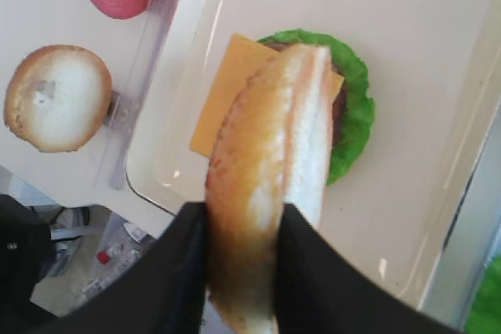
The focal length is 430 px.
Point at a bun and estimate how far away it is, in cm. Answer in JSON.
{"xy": [60, 89], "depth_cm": 36.6}
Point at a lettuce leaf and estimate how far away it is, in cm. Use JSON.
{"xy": [357, 121], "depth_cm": 28.8}
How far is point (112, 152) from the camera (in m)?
0.422
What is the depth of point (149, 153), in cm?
39.2
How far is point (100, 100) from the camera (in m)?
0.405
